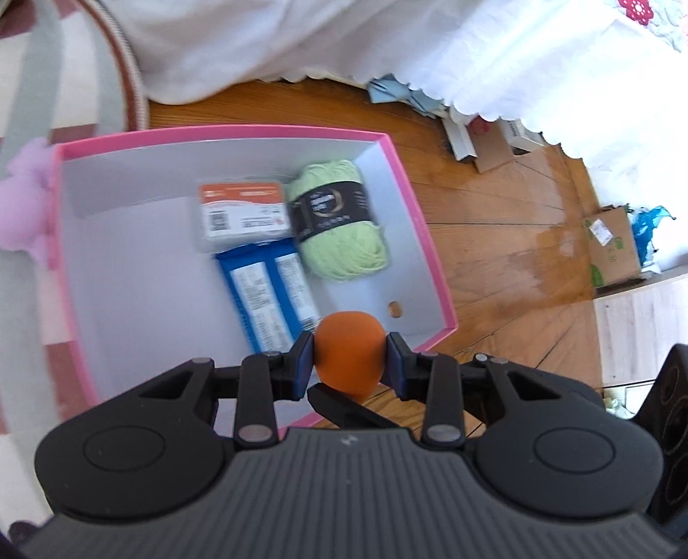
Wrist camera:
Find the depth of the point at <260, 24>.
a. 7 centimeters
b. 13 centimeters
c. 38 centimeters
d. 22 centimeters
d. 22 centimeters
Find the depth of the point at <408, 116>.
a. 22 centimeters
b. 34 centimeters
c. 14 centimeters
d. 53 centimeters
d. 53 centimeters
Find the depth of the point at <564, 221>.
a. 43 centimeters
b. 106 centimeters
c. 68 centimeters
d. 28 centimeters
b. 106 centimeters
